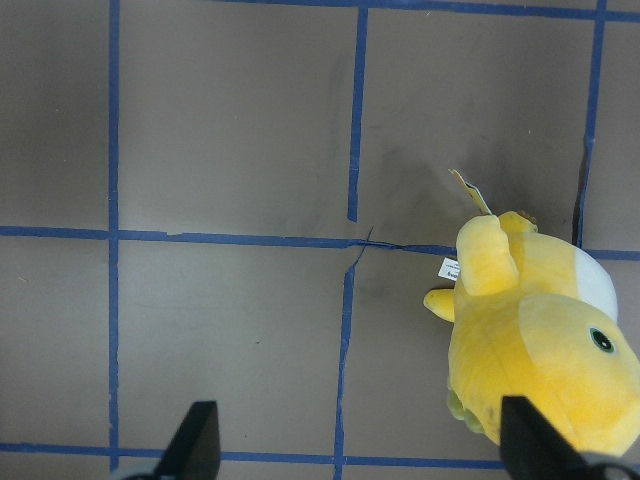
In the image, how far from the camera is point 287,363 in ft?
1.59

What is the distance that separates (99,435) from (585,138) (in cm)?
59.1

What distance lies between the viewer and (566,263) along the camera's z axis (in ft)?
1.15

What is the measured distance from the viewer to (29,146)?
46.2 cm

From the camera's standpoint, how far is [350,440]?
495mm

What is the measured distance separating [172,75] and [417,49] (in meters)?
0.24

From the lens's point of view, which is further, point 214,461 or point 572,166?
point 572,166

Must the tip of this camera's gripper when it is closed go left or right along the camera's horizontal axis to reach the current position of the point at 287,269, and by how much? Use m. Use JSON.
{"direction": "left", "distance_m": 0.047}

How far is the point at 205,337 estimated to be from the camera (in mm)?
483

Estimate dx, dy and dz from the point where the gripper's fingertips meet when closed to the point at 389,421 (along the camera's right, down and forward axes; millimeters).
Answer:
(60, 134, 333)

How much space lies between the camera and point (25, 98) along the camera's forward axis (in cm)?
45.6

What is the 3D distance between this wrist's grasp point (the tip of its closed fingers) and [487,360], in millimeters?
164

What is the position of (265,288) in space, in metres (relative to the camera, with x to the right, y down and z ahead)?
(-0.057, 0.048, 0.478)

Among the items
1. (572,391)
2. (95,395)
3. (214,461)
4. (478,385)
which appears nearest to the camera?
(214,461)

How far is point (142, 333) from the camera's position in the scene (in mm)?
483

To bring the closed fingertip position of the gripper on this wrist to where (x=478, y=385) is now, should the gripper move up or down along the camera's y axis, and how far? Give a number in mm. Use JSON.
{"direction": "down", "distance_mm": 33}

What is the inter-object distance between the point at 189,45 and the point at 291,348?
1.049 feet

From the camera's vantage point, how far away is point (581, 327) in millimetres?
281

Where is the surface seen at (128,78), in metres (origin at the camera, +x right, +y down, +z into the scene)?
(-0.189, -0.160, 0.455)

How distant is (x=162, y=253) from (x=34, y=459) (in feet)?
0.88

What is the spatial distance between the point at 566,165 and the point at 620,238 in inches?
3.74

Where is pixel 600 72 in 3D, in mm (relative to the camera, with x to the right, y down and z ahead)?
(276, -167, 456)

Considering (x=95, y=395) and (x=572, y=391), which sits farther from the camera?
(x=95, y=395)

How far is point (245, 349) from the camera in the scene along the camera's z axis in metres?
0.48

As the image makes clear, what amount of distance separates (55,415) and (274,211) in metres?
0.32

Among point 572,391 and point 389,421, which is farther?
point 389,421

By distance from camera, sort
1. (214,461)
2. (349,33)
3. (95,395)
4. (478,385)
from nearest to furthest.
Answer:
(214,461) → (478,385) → (349,33) → (95,395)
